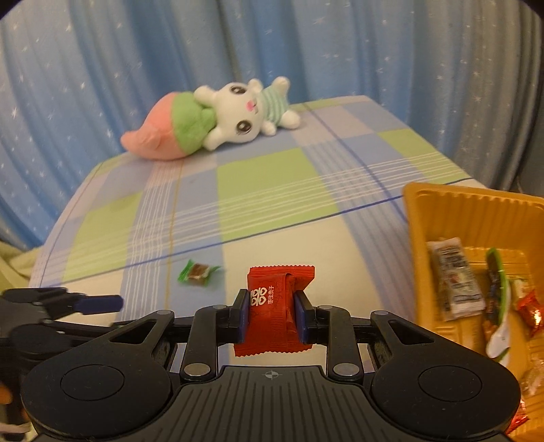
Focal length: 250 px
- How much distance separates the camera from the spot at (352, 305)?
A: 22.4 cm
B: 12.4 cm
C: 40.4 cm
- A: 22.4 cm
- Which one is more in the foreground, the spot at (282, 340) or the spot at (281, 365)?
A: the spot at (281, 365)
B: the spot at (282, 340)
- B: the spot at (282, 340)
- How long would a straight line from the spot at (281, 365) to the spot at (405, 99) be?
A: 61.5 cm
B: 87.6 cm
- B: 87.6 cm
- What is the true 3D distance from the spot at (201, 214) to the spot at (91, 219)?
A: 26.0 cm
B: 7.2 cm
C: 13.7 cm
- A: 26.0 cm
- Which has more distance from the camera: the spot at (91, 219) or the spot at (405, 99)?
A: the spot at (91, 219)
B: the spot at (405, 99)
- B: the spot at (405, 99)
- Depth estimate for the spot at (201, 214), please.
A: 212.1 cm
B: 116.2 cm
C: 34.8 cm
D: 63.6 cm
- C: 34.8 cm
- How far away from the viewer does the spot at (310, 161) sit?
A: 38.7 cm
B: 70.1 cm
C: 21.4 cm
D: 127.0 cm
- A: 38.7 cm
